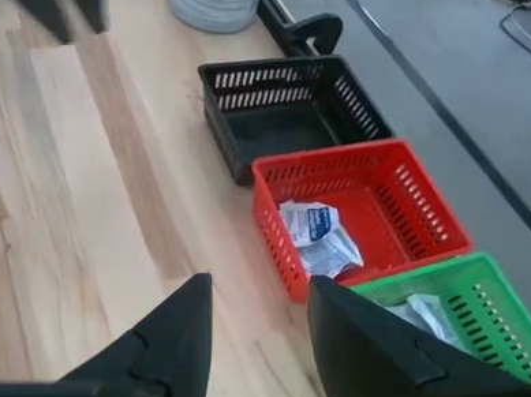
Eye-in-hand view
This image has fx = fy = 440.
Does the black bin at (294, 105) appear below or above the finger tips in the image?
Above
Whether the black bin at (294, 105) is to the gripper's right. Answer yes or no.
Yes
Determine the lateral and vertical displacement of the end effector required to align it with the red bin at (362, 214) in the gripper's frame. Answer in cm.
right 12.0 / down 8.6
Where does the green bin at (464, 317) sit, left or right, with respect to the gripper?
right
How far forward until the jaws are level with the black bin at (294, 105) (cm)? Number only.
37.5
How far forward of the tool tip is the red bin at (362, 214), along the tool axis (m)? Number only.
0.284
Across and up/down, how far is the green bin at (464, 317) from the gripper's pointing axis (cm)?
right 18.8 / down 14.6
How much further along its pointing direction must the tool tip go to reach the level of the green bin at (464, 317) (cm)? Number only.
20.8
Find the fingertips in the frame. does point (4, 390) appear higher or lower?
Lower
